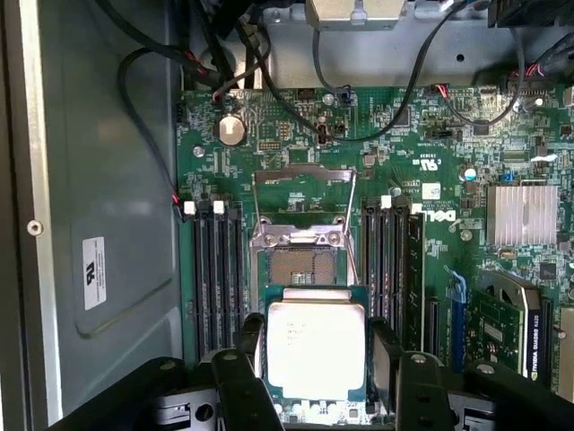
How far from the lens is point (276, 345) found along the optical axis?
143 mm

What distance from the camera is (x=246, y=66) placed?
0.882ft

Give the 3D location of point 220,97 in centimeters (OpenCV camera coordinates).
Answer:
(-4.7, -8.6, 24.7)

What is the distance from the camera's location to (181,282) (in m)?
0.263

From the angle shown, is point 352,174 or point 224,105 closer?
point 352,174

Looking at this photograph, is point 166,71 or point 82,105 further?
point 166,71

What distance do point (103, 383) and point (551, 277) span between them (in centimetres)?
29.9

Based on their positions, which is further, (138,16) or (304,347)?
(138,16)

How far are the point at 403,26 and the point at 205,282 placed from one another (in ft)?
0.793

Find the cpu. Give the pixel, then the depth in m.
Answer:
(315, 350), 0.142 m

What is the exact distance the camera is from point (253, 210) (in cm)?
26.0

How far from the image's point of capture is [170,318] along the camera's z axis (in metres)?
0.251

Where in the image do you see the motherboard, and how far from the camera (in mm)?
(431, 206), 257 mm

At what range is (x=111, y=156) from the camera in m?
0.171

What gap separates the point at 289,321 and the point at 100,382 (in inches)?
3.65

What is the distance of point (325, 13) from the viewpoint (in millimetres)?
169

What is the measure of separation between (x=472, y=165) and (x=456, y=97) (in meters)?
0.050

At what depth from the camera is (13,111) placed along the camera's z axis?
0.107 metres

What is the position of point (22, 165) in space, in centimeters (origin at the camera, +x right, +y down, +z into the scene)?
(-8.2, -1.7, 10.8)
